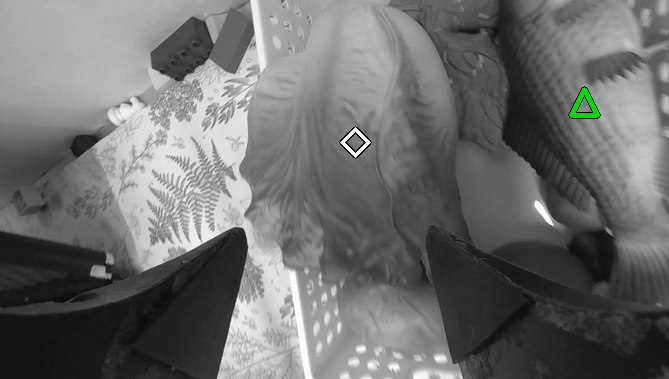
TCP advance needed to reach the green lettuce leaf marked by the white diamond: 4.8 cm
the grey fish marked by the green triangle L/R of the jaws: Right
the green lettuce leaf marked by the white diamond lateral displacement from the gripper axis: Right 1.0 cm
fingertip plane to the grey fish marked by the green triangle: 4.9 cm
